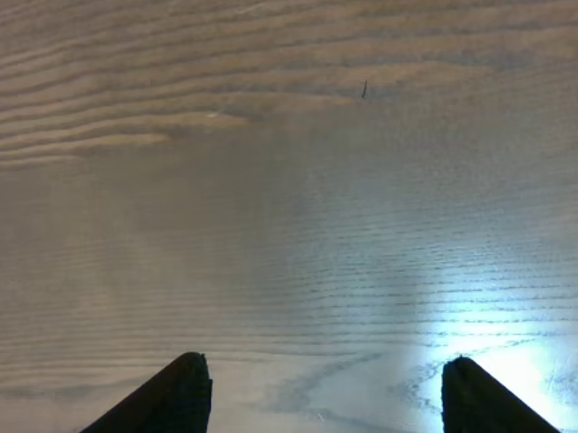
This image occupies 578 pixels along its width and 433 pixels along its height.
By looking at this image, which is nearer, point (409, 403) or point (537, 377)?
point (537, 377)

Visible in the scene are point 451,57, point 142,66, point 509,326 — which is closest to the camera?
point 451,57

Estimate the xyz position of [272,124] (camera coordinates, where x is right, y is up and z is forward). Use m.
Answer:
(-0.010, 0.062, 0.305)

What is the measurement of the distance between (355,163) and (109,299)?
0.228 meters

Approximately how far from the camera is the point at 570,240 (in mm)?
273

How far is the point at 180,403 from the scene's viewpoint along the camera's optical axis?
7.9cm

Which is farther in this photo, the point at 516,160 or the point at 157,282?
the point at 157,282

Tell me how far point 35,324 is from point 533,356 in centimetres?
40.1

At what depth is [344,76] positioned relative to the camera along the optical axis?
0.936 ft

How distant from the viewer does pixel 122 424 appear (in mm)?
65

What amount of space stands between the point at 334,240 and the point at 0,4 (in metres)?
0.289

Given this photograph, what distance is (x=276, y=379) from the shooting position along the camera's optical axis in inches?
13.94

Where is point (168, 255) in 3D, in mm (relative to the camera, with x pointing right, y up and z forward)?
(-90, -30, 350)

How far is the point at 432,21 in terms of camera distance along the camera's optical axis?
0.865 ft

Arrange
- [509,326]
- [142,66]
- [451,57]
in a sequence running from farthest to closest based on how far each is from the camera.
[142,66]
[509,326]
[451,57]

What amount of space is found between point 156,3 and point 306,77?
0.112m

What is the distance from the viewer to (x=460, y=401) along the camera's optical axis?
0.081 metres

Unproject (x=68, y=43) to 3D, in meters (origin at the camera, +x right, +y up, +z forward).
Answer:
(-0.154, 0.122, 0.329)

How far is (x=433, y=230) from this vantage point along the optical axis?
294mm

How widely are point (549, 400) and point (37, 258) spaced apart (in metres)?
0.410

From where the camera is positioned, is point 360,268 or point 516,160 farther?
point 360,268

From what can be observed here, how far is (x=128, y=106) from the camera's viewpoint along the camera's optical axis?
32.9 cm

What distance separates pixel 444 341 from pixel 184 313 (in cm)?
20.0
